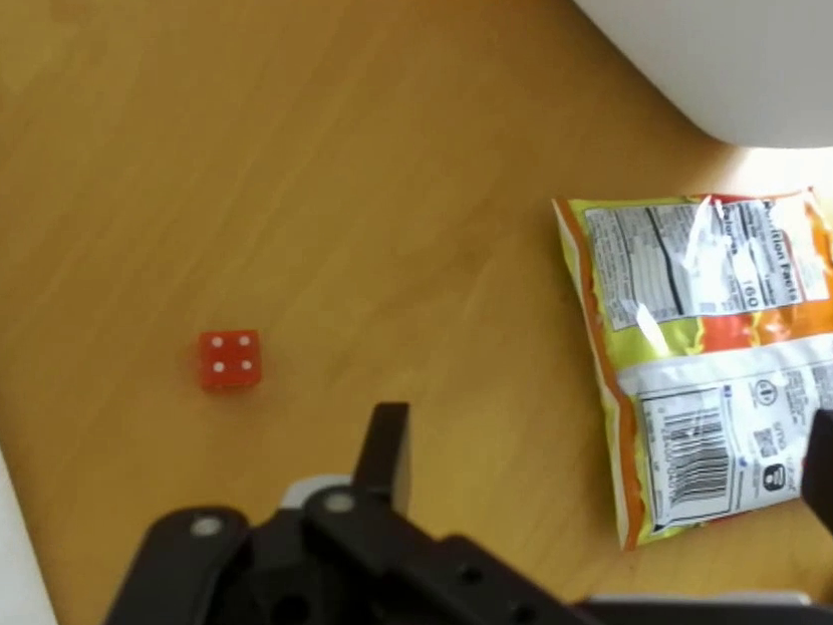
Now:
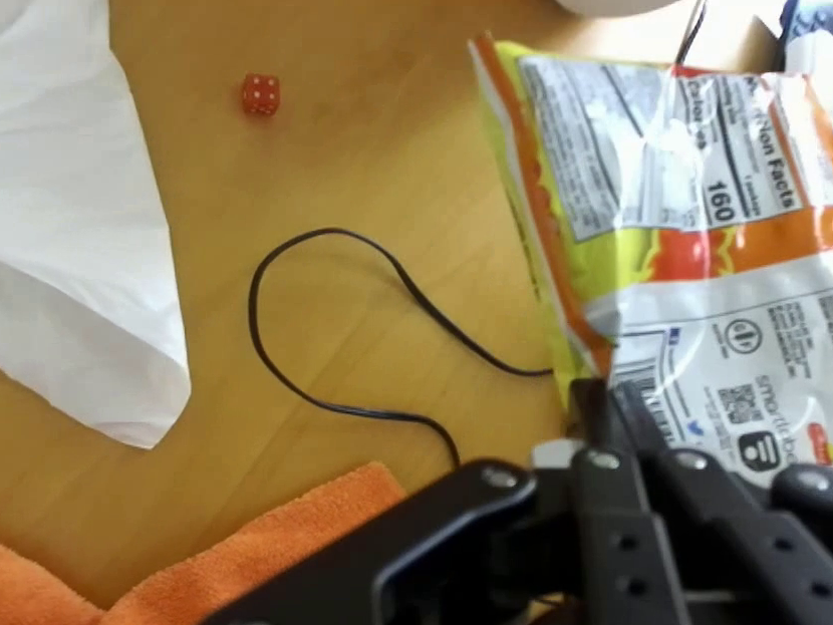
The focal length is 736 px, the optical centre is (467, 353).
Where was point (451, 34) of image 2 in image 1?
[545, 200]
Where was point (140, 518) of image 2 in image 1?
out of view
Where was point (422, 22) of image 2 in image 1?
[497, 188]
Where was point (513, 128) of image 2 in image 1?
moved
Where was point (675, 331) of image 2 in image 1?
moved
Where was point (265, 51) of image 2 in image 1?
[237, 276]
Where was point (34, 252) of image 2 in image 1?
out of view
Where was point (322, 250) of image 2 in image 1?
hidden
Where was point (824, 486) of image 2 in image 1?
on the gripper
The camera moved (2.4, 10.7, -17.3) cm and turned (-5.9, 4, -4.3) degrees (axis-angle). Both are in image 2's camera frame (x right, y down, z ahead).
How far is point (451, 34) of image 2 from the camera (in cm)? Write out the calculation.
Same point in image 1: (545, 200)
Lens distortion: small
Corrected for the turn = (545, 200) rotated by (5.9, -4, 4.3) degrees = (509, 125)
Parallax in y = 125 - 34 = 91 px
Pixels from centre = 125 - 353 = -228 px
Depth = (focal length * move down - pixels from centre * move ahead) / parallax = (736 * 10.7 - (-228) * (-17.3)) / 91 = (7875.2 - 3944.4) / 91 = 3930.8 / 91 = 43.2 cm
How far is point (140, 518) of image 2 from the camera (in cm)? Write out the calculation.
Same point in image 1: out of view, so can't triangulate
Depth: about 35.7 cm
